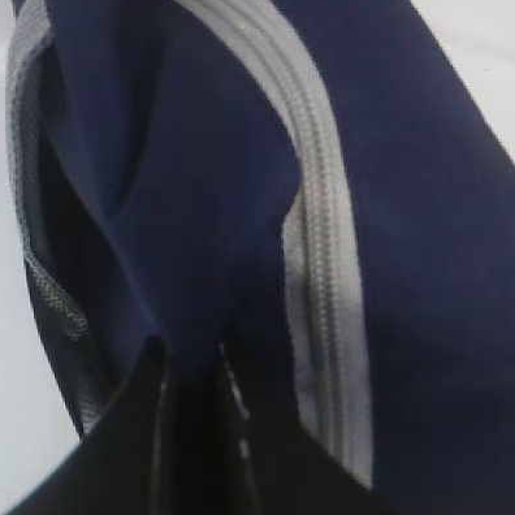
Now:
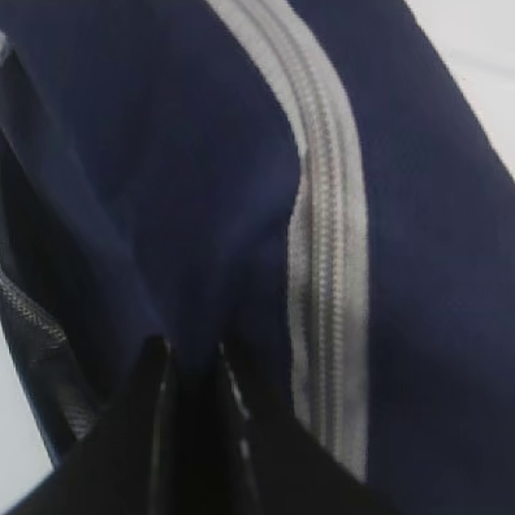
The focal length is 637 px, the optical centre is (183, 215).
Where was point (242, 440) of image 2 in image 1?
on the gripper
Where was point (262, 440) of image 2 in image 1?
on the gripper
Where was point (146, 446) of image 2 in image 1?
on the gripper
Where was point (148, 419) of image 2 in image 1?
on the gripper
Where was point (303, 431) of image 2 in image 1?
on the gripper
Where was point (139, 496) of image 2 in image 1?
on the gripper
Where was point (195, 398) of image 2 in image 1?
on the gripper
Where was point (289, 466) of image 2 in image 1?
on the gripper
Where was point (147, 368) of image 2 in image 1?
on the gripper
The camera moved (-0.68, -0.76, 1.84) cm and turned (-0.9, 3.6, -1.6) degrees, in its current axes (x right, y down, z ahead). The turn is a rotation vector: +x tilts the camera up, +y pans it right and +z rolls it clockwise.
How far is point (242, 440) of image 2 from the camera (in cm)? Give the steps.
In image 1: it moves with the camera, so can't triangulate
Depth ~ 8.2 cm
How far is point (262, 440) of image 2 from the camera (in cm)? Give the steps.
In image 1: it moves with the camera, so can't triangulate
Depth ~ 8.1 cm
